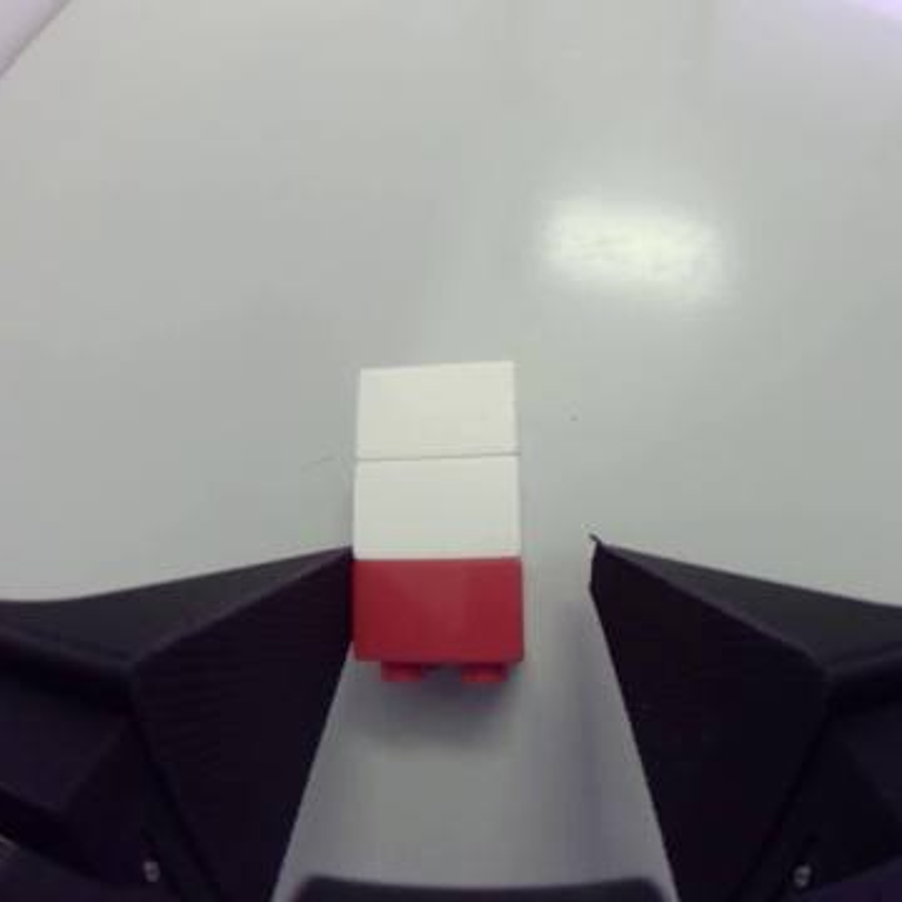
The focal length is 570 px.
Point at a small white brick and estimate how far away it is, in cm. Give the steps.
Position in the image: (437, 504)
Edge pixels: (354, 507), (519, 507)
Size in pixels = 519 − 354 = 165 px
True size ≈ 3.6 cm
Depth = focal length × true size ÷ size in pixels = 570 × 3.6 ÷ 165 = 12.4 cm
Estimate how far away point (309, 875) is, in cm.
10.5
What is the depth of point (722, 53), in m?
0.176
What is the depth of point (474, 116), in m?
0.173
